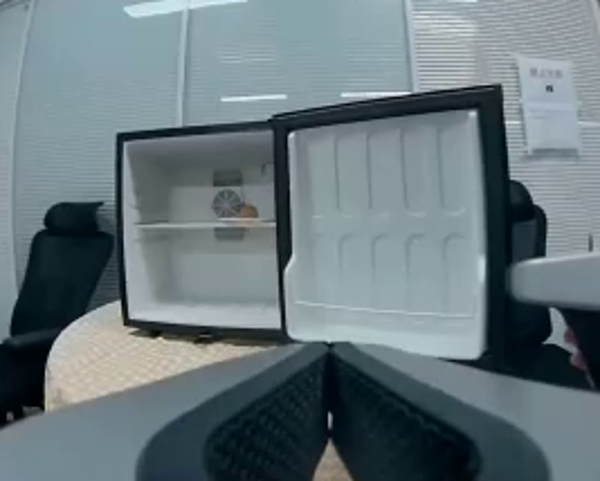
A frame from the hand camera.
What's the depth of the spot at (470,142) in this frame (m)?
0.469 meters
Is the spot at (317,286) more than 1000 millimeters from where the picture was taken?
No
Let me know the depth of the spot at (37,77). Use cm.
154.2 centimeters
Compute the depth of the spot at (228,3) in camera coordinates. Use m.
1.409 meters
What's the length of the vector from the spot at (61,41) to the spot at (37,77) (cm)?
25.4 centimeters
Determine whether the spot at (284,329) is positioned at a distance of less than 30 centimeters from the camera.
No
